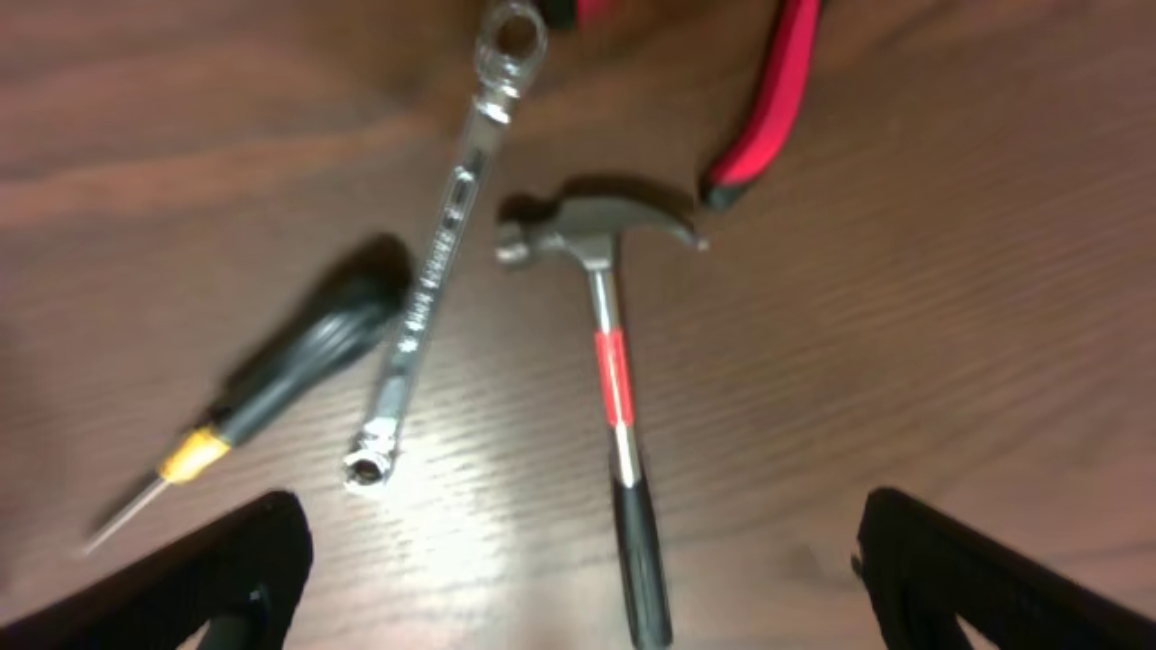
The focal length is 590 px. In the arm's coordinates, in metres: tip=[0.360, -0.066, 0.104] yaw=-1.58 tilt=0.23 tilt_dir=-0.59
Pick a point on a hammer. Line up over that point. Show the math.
Hammer: at (580, 228)
Spot straight below the gripper: (533, 344)
Gap right in the image: about 0.015 m
Gap up in the image: about 0.041 m
Image right, in the arm's axes = (cos(yaw), sin(yaw)) = (cos(-1.58), sin(-1.58)) = (-0.009, -1.000)
Image up, in the arm's axes = (-sin(yaw), cos(yaw)) = (1.000, -0.009)
Move = gap right * image right + gap up * image up = 0.015 * (-0.009, -1.000) + 0.041 * (1.000, -0.009) = (0.041, -0.015) m
New position = tip + move = (0.360, -0.066) + (0.041, -0.015) = (0.401, -0.081) m
Length of the move = sqrt(0.041^2 + (-0.015)^2) = 0.044 m
Already lined up (within 0.02 m)? 0.044 >= 0.02, so no
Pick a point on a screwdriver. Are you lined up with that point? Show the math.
Screwdriver: at (335, 331)
Spot straight below the gripper: (533, 344)
Gap right in the image: about -0.062 m
Gap up in the image: about 0.010 m
Image right, in the arm's axes = (cos(yaw), sin(yaw)) = (cos(-1.58), sin(-1.58)) = (-0.009, -1.000)
Image up, in the arm's axes = (-sin(yaw), cos(yaw)) = (1.000, -0.009)
Move = gap right * image right + gap up * image up = -0.062 * (-0.009, -1.000) + 0.010 * (1.000, -0.009) = (0.011, 0.062) m
New position = tip + move = (0.360, -0.066) + (0.011, 0.062) = (0.371, -0.004) m
Length of the move = sqrt(0.011^2 + 0.062^2) = 0.063 m
Lined up (within 0.02 m)? 0.063 >= 0.02, so no
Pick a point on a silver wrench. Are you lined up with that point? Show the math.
Silver wrench: at (508, 69)
Spot straight below the gripper: (533, 344)
Gap right in the image: about -0.008 m
Gap up in the image: about 0.088 m
Image right, in the arm's axes = (cos(yaw), sin(yaw)) = (cos(-1.58), sin(-1.58)) = (-0.009, -1.000)
Image up, in the arm's axes = (-sin(yaw), cos(yaw)) = (1.000, -0.009)
Move = gap right * image right + gap up * image up = -0.008 * (-0.009, -1.000) + 0.088 * (1.000, -0.009) = (0.088, 0.007) m
New position = tip + move = (0.360, -0.066) + (0.088, 0.007) = (0.448, -0.059) m
Length of the move = sqrt(0.088^2 + 0.007^2) = 0.088 m
Lined up (within 0.02 m)? 0.088 >= 0.02, so no
